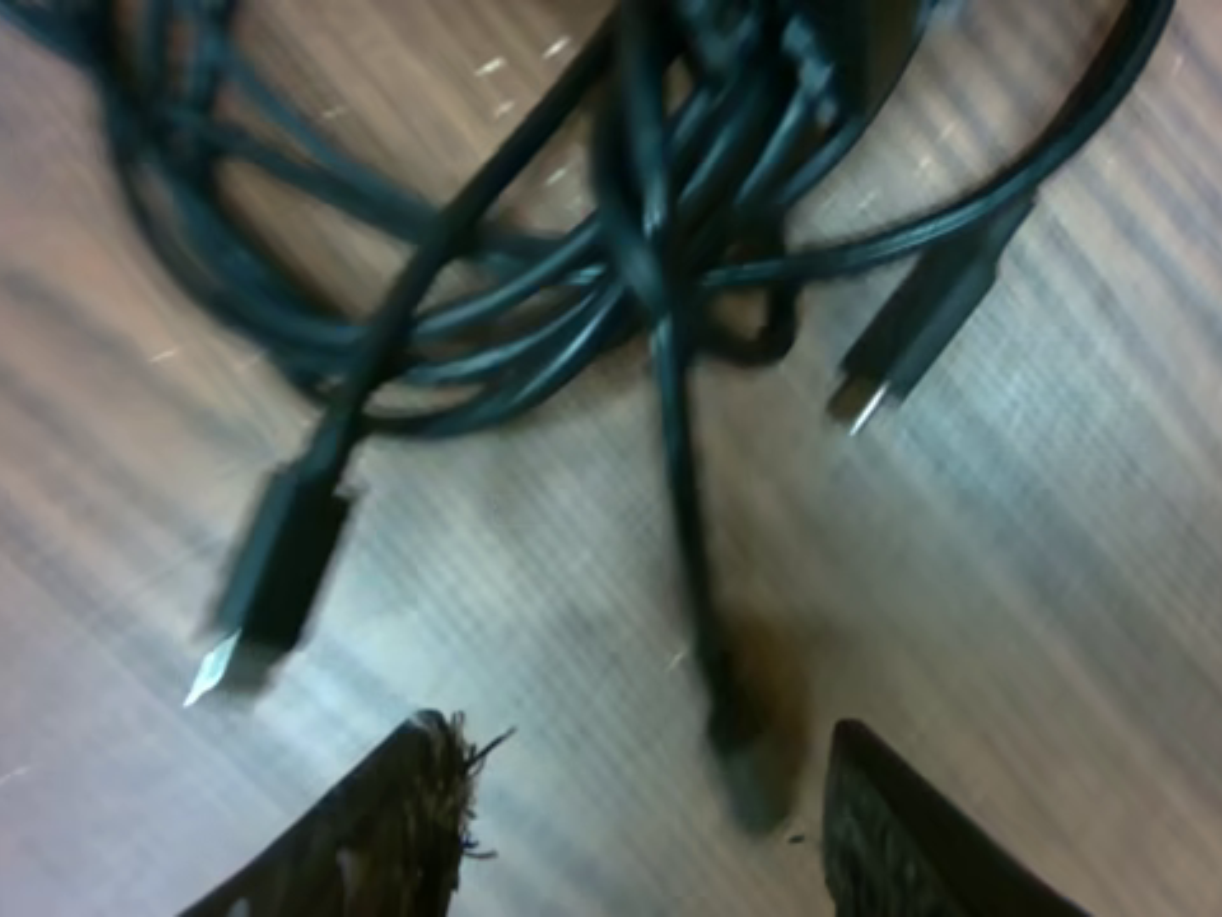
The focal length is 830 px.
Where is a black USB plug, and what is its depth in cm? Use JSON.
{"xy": [907, 334], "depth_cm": 12.1}
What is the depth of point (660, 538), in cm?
13.2
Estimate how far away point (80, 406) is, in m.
0.144
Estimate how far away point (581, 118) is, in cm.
12.8
